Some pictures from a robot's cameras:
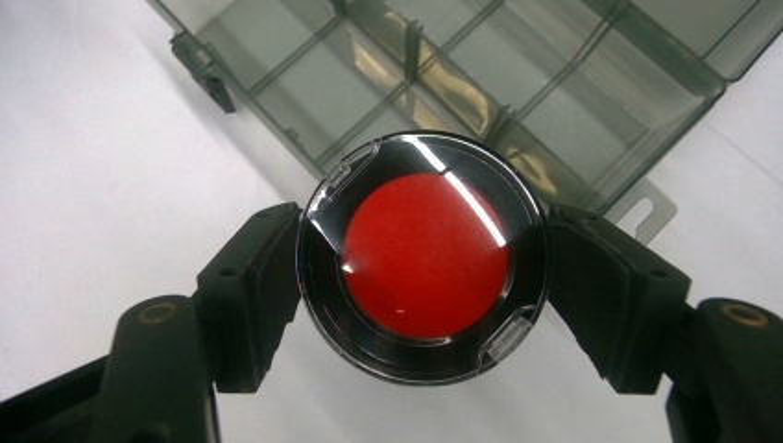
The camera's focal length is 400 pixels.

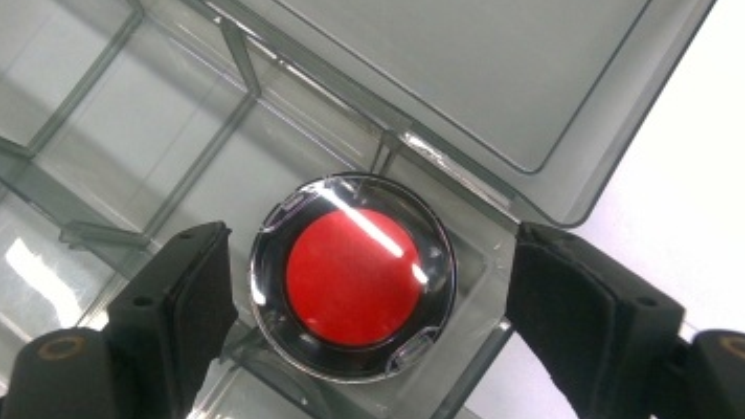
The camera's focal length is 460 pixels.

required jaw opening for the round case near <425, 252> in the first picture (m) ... 0.057
